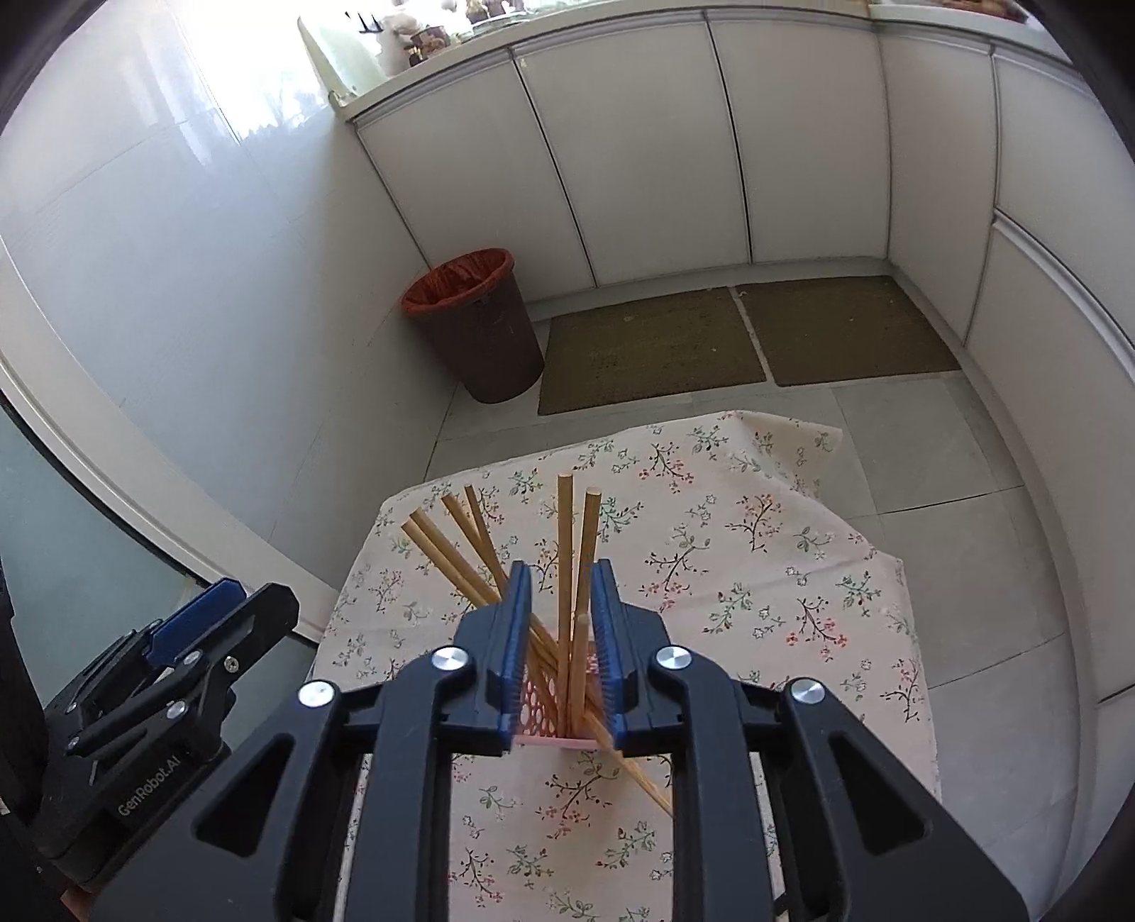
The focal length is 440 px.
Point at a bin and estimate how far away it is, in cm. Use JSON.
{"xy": [467, 306], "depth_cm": 80.0}
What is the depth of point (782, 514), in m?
0.366
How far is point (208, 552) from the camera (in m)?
0.338
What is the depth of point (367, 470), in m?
0.776
